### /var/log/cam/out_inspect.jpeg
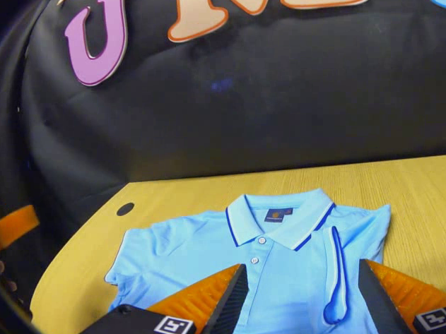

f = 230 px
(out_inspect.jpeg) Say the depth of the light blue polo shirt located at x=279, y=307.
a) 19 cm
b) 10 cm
a
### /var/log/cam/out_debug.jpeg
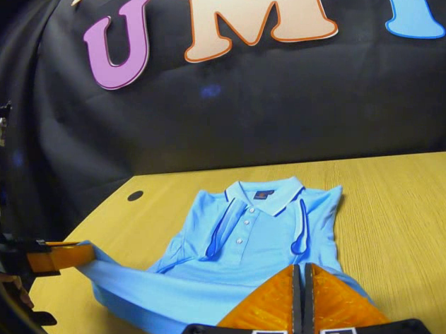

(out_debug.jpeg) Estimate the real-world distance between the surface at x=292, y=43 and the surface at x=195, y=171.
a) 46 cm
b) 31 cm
a
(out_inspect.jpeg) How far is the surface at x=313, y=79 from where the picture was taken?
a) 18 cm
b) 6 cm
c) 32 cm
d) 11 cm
c
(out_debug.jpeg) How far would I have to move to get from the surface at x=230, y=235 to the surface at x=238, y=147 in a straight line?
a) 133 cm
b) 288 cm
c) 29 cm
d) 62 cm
c
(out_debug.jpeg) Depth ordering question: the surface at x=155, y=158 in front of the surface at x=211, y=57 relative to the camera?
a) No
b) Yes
a
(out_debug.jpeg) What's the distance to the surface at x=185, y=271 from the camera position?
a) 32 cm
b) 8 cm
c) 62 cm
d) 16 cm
a
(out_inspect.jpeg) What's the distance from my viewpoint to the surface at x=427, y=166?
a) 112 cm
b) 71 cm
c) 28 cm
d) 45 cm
c
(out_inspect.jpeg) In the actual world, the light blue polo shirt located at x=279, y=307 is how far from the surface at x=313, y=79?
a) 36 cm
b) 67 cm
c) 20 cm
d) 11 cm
a
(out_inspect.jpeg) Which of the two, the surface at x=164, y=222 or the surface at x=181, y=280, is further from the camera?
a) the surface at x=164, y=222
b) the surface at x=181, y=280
a
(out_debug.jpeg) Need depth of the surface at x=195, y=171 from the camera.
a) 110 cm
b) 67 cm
b
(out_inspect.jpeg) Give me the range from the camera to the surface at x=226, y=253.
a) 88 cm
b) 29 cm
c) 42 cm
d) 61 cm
b
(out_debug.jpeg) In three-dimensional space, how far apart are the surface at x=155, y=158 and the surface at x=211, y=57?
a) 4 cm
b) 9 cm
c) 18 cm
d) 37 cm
d
